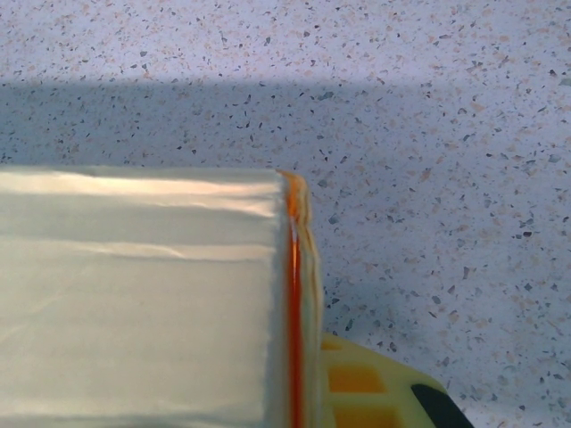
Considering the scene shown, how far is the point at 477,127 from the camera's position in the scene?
14.8 centimetres

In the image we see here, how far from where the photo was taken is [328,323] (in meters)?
0.140

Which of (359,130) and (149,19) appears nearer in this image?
(359,130)

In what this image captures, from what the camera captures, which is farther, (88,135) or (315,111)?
(88,135)

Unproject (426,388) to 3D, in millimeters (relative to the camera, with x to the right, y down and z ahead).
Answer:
(25, 31, 62)

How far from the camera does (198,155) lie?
171 mm

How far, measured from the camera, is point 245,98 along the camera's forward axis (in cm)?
17.4

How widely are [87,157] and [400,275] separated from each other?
6.55 inches

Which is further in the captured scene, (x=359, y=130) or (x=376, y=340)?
(x=359, y=130)

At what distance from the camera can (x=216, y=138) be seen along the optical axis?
172mm

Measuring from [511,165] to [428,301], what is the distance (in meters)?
0.066

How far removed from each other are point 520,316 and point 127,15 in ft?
0.826

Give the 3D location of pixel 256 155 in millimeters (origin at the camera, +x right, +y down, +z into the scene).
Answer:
(-14, -29, 165)

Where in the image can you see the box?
(144,304)

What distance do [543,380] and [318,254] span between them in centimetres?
9.1

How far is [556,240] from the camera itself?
0.431 ft

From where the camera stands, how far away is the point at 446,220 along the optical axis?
0.463 feet

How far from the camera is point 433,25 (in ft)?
0.542
